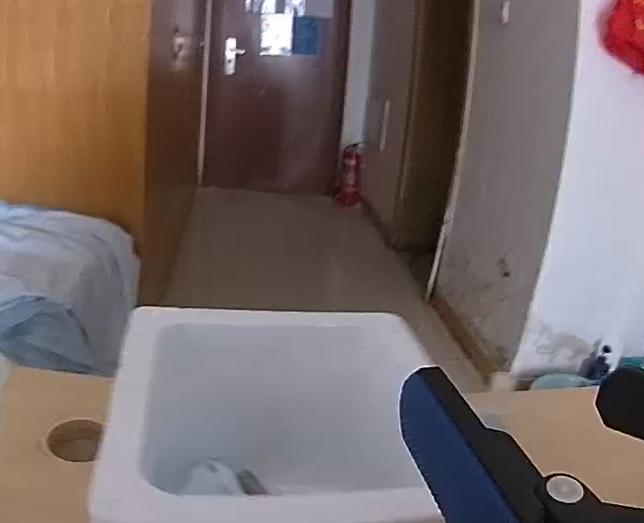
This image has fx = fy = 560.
<question>How far from the camera would you say the spot at [632, 243] is? (Unit: m)</question>
<answer>Looks like 1.74m.</answer>
<question>Please report how much more distance separates the camera from the spot at [241, 374] than from the spot at [125, 479]. (Unit: m)</question>
<answer>0.14m behind.</answer>
<question>Depth estimate for the spot at [593, 14], please. (Unit: m)</question>
<answer>1.44m or so.</answer>
<question>Which would the camera see as farther away: the spot at [299, 514] or the spot at [534, 364]?</question>
<answer>I think the spot at [534, 364].</answer>
<question>What's the z-distance of the spot at [423, 52] from the camera? (Unit: m)</question>
<answer>Approximately 2.80m.</answer>
